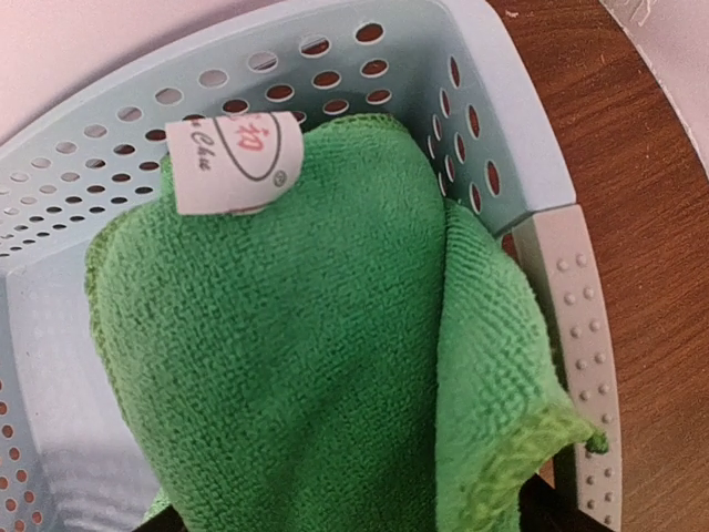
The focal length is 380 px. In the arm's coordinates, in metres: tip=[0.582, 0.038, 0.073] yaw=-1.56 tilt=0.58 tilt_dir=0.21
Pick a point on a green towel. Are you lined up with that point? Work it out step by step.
Green towel: pixel (328, 359)
Going straight down, the gripper lands at: (366, 465)
Offset right in the image ≈ -0.004 m
Offset up in the image ≈ 0.033 m
Image right, in the arm's axes = (cos(yaw), sin(yaw)) = (cos(-1.56), sin(-1.56)) = (0.011, -1.000)
Image up, in the arm's axes = (-sin(yaw), cos(yaw)) = (1.000, 0.011)
Move = offset right × image right + offset up × image up = -0.004 × (0.011, -1.000) + 0.033 × (1.000, 0.011) = (0.033, 0.004) m
Target = tip + move = (0.582, 0.038) + (0.033, 0.004) = (0.615, 0.042) m
Distance to move = √(0.033² + 0.004²) = 0.033 m
Lined up (within 0.02 m)? 0.033 ≥ 0.02, so no
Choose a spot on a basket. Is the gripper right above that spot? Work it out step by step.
Basket: pixel (437, 63)
Going straight down, the gripper lands at: (366, 465)
Offset right in the image ≈ 0.023 m
Offset up in the image ≈ 0.109 m
Image right, in the arm's axes = (cos(yaw), sin(yaw)) = (cos(-1.56), sin(-1.56)) = (0.011, -1.000)
Image up, in the arm's axes = (-sin(yaw), cos(yaw)) = (1.000, 0.011)
Move = offset right × image right + offset up × image up = 0.023 × (0.011, -1.000) + 0.109 × (1.000, 0.011) = (0.109, -0.022) m
Target = tip + move = (0.582, 0.038) + (0.109, -0.022) = (0.691, 0.016) m
Distance to move = √(0.109² + (-0.022)²) = 0.111 m
Lined up (within 0.02 m)? 0.111 ≥ 0.02, so no
